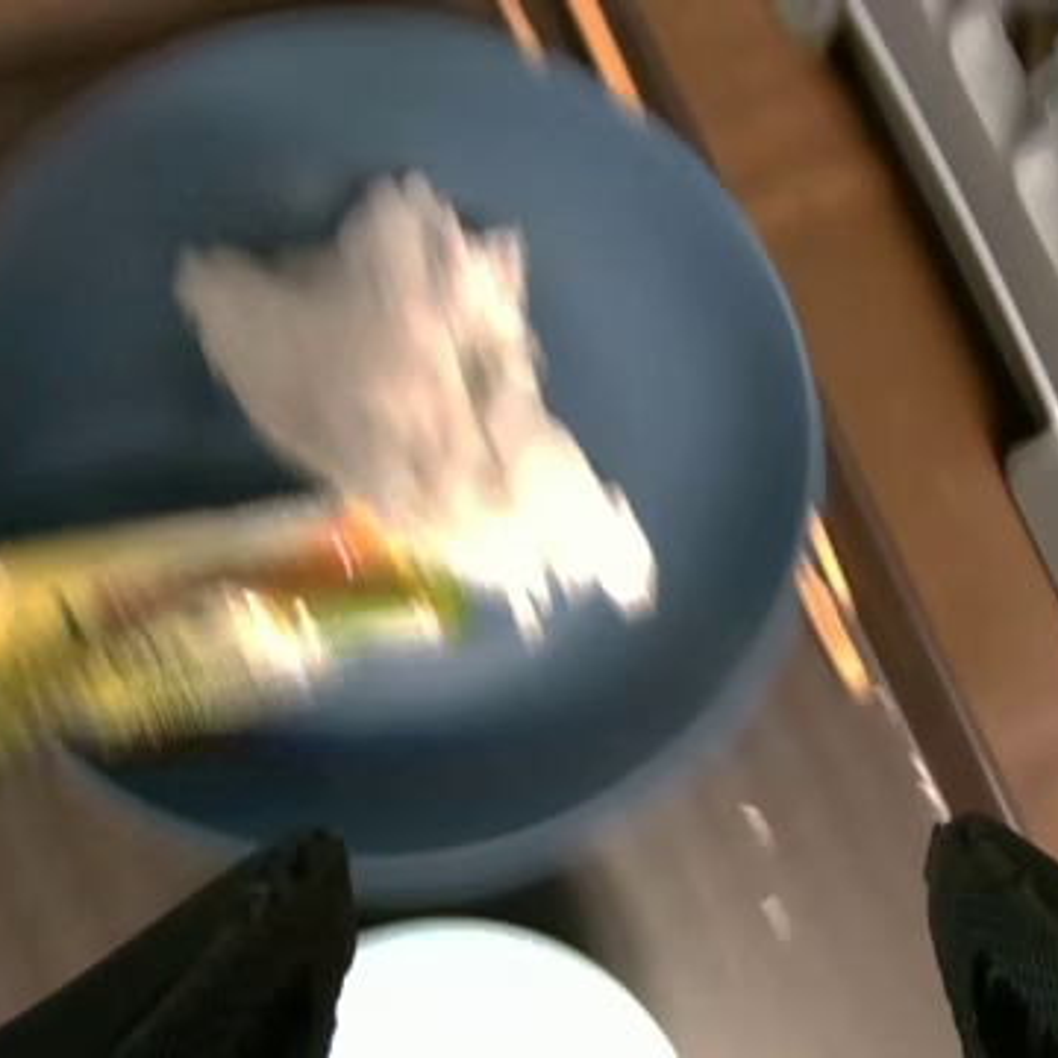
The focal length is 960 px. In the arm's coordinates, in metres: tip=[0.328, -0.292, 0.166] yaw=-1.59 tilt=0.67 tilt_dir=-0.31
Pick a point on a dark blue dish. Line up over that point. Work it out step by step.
Dark blue dish: pixel (465, 753)
Spot straight below the gripper: (496, 770)
Offset right in the image ≈ -0.007 m
Offset up in the image ≈ 0.004 m
Image right, in the arm's axes = (cos(yaw), sin(yaw)) = (cos(-1.59), sin(-1.59)) = (-0.019, -1.000)
Image up, in the arm's axes = (-sin(yaw), cos(yaw)) = (1.000, -0.019)
Move = offset right × image right + offset up × image up = -0.007 × (-0.019, -1.000) + 0.004 × (1.000, -0.019) = (0.004, 0.007) m
New position = tip + move = (0.328, -0.292) + (0.004, 0.007) = (0.332, -0.285) m
Length of the move = √(0.004² + 0.007²) = 0.008 m
Already lined up (within 0.02 m)? 0.008 < 0.02, so yes
